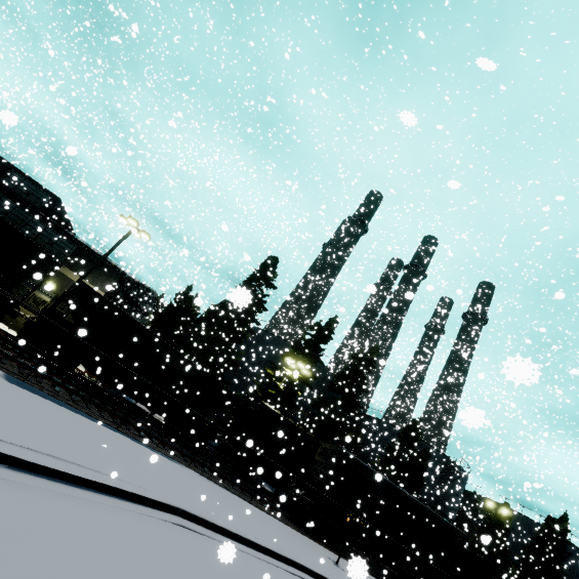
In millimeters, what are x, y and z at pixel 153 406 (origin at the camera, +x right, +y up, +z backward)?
(-8124, -7111, -19628)

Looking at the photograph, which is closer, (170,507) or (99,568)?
(99,568)

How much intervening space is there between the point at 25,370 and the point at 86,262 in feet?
51.9

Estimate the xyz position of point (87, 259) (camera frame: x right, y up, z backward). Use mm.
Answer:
(-15867, 2174, -26474)

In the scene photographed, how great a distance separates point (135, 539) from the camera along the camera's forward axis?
248 inches

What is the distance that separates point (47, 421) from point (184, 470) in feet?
22.1

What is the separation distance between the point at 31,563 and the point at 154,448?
11.9 m

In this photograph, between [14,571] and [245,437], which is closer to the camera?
[14,571]

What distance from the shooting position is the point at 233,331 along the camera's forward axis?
3445 cm

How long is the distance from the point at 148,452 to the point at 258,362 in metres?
23.9

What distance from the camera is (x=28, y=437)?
23.1 ft

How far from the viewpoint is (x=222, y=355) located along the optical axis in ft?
115

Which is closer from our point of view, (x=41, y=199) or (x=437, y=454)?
(x=41, y=199)

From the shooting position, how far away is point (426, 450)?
116ft

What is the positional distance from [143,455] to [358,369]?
79.6ft

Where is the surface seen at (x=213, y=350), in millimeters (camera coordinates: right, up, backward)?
(-7292, -6150, -31795)

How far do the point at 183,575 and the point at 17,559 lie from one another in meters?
3.25

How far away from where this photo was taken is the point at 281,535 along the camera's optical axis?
525 inches

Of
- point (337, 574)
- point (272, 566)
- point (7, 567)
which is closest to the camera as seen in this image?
point (7, 567)

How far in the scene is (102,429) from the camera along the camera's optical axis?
11.7 meters

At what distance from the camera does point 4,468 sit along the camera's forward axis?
572 centimetres

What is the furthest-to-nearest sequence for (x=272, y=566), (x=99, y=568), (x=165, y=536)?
(x=272, y=566) → (x=165, y=536) → (x=99, y=568)

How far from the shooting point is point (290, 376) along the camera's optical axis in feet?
94.1
